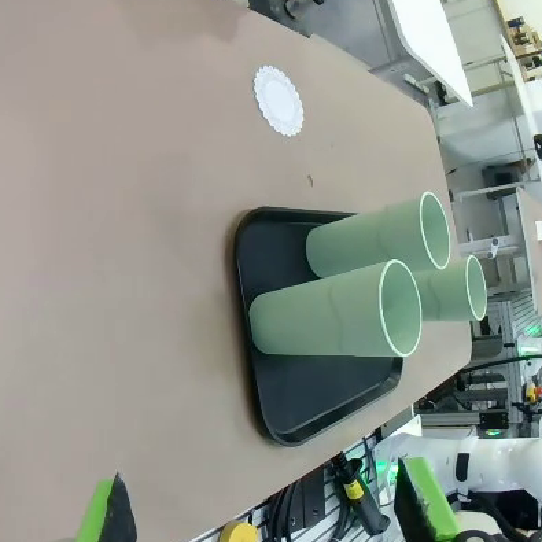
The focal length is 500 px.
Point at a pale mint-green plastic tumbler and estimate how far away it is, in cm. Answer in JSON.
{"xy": [361, 312], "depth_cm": 40.9}
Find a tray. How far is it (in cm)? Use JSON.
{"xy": [303, 394], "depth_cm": 56.8}
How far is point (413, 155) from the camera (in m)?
0.930
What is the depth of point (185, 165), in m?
0.471
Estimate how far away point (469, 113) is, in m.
3.528
